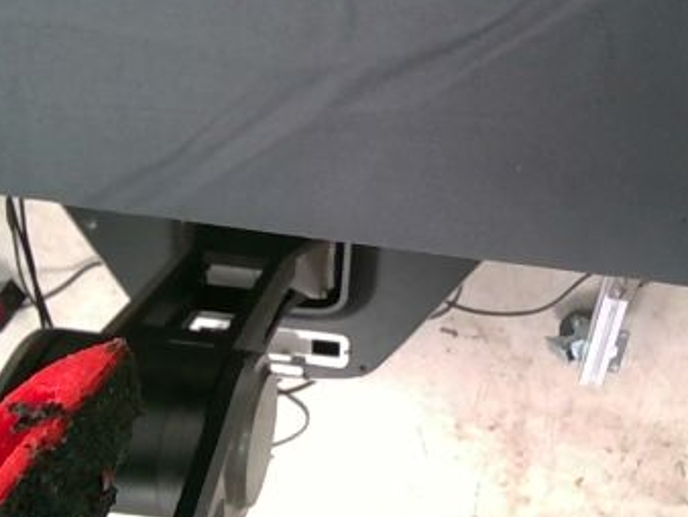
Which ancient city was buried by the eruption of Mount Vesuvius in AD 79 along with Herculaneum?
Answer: Pompeii
What is the distance between the camera and the spot at <37, 129> (millimetres)? A rough figure will do. Format: JSON
Answer: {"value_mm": 266}
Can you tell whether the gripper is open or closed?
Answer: No, only one red fingertip is visible
The spot at <251, 19> is it farther from camera than the spot at <231, 357>? Format: JSON
Answer: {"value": false}
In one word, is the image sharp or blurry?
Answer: Blurry
What's the camera's distance to the spot at <68, 17> (millimetres)? A rough figure will do. Format: JSON
Answer: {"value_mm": 242}
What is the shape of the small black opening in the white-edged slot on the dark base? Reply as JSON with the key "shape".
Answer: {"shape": "rectangle"}
